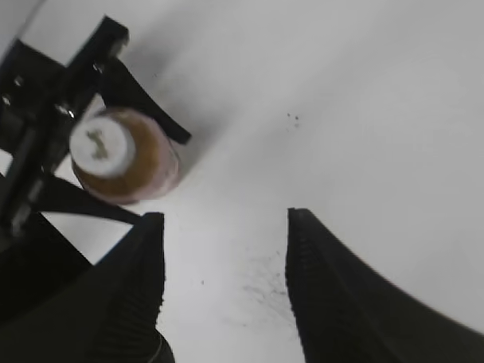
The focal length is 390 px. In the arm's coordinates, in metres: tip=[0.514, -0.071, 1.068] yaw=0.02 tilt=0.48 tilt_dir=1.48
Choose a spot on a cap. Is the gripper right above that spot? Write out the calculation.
Cap: at (101, 142)
Where the gripper would land: (207, 197)
Gap right in the image ~ -0.065 m
Gap up in the image ~ 0.041 m
Image right, in the arm's axes = (cos(yaw), sin(yaw)) = (cos(0.02), sin(0.02)) = (1.000, 0.020)
Image up, in the arm's axes = (-sin(yaw), cos(yaw)) = (-0.020, 1.000)
Move = gap right * image right + gap up * image up = -0.065 * (1.000, 0.020) + 0.041 * (-0.020, 1.000) = (-0.066, 0.040) m
Goal = tip + move = (0.514, -0.071) + (-0.066, 0.040) = (0.448, -0.031) m
Length of the move = sqrt((-0.066)**2 + 0.040**2) = 0.077 m
Lined up (within 0.02 m)? 0.077 >= 0.02, so no
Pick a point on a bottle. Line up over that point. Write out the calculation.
Bottle: at (146, 165)
Where the gripper would land: (207, 197)
Gap right in the image ~ -0.042 m
Gap up in the image ~ 0.028 m
Image right, in the arm's axes = (cos(yaw), sin(yaw)) = (cos(0.02), sin(0.02)) = (1.000, 0.020)
Image up, in the arm's axes = (-sin(yaw), cos(yaw)) = (-0.020, 1.000)
Move = gap right * image right + gap up * image up = -0.042 * (1.000, 0.020) + 0.028 * (-0.020, 1.000) = (-0.043, 0.027) m
Goal = tip + move = (0.514, -0.071) + (-0.043, 0.027) = (0.471, -0.044) m
Length of the move = sqrt((-0.043)**2 + 0.027**2) = 0.051 m
Lined up before moving (within 0.02 m)? 0.051 >= 0.02, so no
